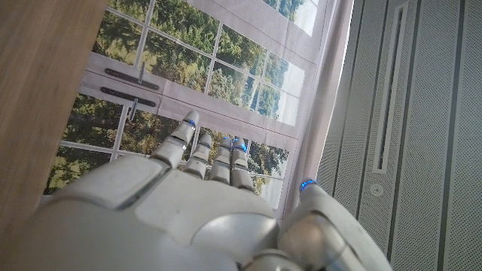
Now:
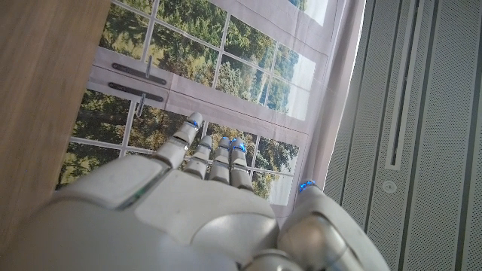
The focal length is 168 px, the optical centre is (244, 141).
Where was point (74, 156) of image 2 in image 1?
[64, 159]
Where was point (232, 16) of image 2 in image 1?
[224, 26]
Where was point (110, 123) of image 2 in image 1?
[101, 127]
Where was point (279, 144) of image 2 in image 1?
[270, 148]
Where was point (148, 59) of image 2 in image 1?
[141, 65]
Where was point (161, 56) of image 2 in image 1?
[154, 62]
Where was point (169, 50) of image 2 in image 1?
[162, 56]
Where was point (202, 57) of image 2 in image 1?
[195, 64]
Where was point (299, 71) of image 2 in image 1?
[289, 78]
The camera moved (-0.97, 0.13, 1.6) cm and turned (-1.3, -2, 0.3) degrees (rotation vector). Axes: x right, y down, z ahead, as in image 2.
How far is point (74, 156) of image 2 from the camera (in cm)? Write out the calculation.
Same point in image 1: (64, 159)
Lens distortion: small
Without the rotation = (64, 159) rotated by (1.3, 2, -0.3) degrees = (77, 155)
Disparity in x = 77 - 74 = 3 px, too small to triangulate
Depth ≈ 40.4 cm
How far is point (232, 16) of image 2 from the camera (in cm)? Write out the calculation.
Same point in image 1: (224, 26)
Lens distortion: small, but non-square pixels can throw off triangulation
Depth ≈ 55.5 cm
